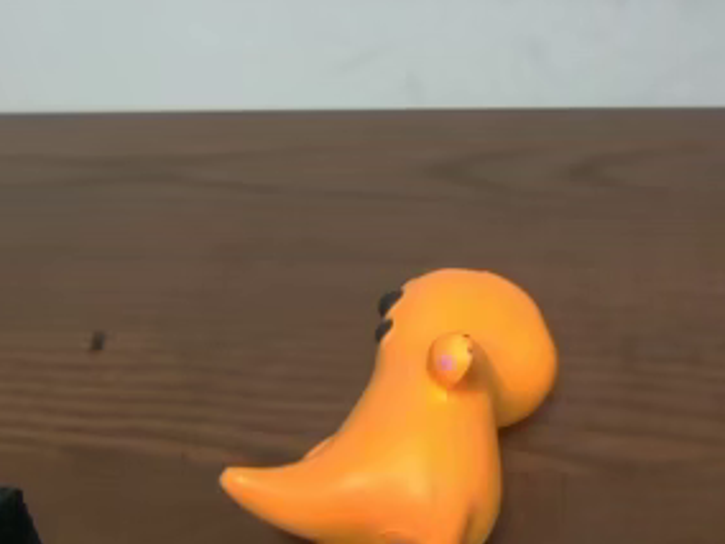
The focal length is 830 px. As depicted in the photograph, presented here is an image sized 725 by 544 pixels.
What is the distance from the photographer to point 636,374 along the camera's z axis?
36.2 cm

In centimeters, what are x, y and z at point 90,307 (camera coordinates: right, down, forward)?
(-13.9, 1.8, 43.5)

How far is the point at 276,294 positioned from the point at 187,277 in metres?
0.054

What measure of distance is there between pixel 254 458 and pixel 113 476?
0.055m

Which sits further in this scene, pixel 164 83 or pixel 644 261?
pixel 164 83

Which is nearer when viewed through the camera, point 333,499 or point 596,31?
point 333,499

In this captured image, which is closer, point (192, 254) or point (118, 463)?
point (118, 463)

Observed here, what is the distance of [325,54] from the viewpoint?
61.1 cm

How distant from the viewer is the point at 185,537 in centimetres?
30.8

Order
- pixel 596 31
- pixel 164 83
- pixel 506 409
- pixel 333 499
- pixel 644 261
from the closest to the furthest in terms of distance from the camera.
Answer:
pixel 333 499
pixel 506 409
pixel 644 261
pixel 596 31
pixel 164 83

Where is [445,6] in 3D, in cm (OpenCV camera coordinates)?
(5.9, -18.9, 58.0)

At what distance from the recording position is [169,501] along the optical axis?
323mm

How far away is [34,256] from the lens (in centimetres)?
48.1

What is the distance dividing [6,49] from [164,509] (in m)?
0.458

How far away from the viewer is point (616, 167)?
52.5 cm

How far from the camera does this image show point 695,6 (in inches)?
21.90

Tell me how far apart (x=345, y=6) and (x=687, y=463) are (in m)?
0.404

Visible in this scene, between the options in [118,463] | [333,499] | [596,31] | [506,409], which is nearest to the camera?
[333,499]

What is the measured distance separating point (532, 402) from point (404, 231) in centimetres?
17.7

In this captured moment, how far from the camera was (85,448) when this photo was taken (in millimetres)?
350

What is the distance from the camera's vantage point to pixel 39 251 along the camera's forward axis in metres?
0.486

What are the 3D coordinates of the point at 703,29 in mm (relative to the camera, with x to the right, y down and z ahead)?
(241, -171, 565)

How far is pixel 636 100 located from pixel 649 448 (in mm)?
351
